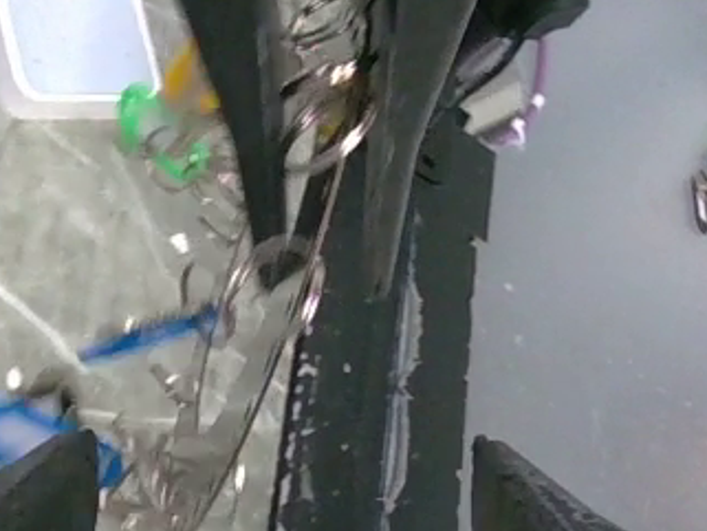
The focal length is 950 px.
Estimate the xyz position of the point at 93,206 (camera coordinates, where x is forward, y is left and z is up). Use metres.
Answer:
(0.426, 0.117, 0.026)

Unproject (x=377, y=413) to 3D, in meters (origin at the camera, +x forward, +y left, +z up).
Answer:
(0.499, -0.012, -0.078)

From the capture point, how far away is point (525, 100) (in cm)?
65.3

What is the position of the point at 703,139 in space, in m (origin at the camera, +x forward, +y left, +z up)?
(0.822, -0.295, 0.104)

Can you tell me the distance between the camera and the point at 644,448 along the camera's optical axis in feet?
2.123

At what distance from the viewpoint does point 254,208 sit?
0.196m

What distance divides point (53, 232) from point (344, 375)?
0.545ft

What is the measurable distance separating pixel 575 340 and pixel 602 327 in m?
0.034

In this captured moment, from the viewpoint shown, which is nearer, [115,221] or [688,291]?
[115,221]

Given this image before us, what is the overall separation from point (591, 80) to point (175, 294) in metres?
0.415

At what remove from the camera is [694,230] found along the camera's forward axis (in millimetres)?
771

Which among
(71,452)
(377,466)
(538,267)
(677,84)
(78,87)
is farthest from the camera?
(677,84)

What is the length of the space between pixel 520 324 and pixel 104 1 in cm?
31.2

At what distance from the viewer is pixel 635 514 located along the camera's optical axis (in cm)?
62.3

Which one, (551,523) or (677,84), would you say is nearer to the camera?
(551,523)

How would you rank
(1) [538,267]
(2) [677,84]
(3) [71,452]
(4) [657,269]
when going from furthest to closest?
(2) [677,84] → (4) [657,269] → (1) [538,267] → (3) [71,452]

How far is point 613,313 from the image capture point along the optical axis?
66.5 cm

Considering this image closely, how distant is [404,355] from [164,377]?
0.491ft

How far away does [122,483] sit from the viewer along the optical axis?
1.304ft

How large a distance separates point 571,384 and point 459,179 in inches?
5.95

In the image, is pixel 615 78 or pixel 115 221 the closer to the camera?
pixel 115 221

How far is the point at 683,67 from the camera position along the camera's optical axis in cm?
83.1

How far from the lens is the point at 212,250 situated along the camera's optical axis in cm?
46.2
